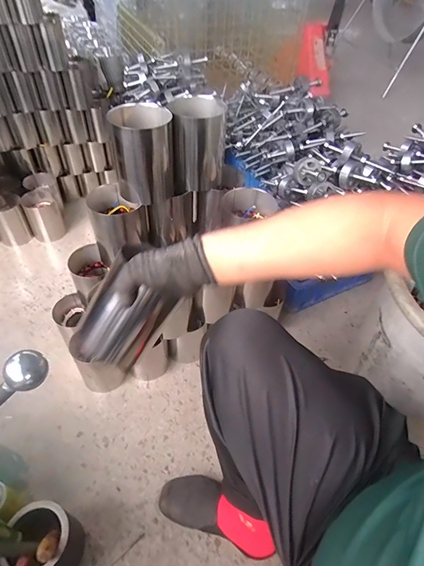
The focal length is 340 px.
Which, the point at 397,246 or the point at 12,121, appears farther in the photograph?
the point at 12,121

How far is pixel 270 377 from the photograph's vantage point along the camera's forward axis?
45.0 centimetres

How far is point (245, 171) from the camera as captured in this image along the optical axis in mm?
1507

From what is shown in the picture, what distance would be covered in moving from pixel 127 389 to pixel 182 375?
15.6 centimetres

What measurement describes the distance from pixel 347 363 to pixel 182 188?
2.273ft

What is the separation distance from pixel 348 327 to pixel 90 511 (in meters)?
0.878

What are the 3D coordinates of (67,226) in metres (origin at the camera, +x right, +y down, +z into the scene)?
(-0.580, -0.226, 1.372)

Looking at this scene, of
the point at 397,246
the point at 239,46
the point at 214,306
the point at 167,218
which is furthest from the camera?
the point at 239,46

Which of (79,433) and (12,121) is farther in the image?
(12,121)

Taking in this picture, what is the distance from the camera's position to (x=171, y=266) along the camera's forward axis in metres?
0.429

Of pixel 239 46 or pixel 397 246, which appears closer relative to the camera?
pixel 397 246

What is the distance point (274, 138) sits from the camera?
1.295m

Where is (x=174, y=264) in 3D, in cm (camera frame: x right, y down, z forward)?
(-4.7, -2.3, 43.0)

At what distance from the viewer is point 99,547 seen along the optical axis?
0.704m

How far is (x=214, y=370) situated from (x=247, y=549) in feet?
1.435

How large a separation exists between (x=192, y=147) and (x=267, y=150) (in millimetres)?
812

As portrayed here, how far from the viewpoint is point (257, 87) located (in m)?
2.019

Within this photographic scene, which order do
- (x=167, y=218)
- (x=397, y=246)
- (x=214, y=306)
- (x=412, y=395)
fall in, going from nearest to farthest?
(x=397, y=246) → (x=412, y=395) → (x=167, y=218) → (x=214, y=306)

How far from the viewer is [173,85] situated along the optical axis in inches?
55.49

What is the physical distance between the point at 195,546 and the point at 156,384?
0.378 meters

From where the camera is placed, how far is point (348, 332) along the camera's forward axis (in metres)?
1.107

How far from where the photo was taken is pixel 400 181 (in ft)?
3.981

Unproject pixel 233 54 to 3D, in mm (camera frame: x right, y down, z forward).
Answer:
(130, -1381, 2071)
